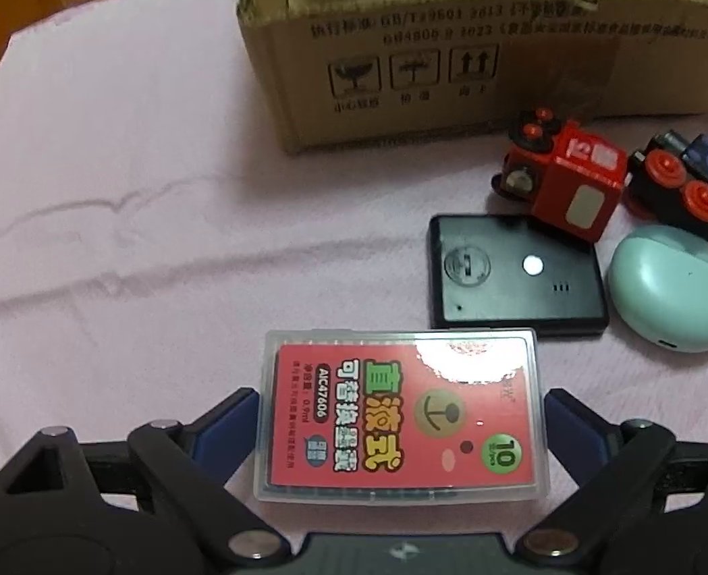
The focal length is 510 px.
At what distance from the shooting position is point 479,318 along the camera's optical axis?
0.575 ft

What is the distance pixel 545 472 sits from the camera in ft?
0.415

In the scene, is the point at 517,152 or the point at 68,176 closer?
the point at 517,152

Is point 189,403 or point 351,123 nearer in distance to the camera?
point 189,403

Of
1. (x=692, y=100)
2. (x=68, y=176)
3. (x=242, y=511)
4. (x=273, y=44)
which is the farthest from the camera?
(x=68, y=176)

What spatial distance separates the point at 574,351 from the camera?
174 millimetres

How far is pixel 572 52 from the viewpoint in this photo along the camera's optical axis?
0.180 m

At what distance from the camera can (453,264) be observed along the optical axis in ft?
0.609

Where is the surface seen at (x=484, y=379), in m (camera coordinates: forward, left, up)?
(0.138, -0.037, -0.026)

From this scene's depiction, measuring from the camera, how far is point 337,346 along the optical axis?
5.80 inches

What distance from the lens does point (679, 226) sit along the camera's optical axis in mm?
177

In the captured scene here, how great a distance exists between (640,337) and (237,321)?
158 mm

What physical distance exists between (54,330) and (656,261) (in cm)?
25.3

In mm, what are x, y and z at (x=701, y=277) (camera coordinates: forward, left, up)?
(159, -132, 3)

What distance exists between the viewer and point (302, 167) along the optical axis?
223 millimetres

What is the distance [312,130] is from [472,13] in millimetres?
85

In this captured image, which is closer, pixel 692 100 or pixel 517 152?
pixel 517 152

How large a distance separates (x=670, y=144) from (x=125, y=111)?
283 millimetres

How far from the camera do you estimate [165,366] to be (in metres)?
0.186

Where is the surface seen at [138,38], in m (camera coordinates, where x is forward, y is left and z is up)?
(0.291, 0.151, 0.167)

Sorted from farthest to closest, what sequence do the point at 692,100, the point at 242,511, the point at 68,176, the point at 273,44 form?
the point at 68,176 → the point at 692,100 → the point at 273,44 → the point at 242,511

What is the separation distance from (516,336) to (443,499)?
0.052 m

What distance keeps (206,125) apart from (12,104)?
0.179 m
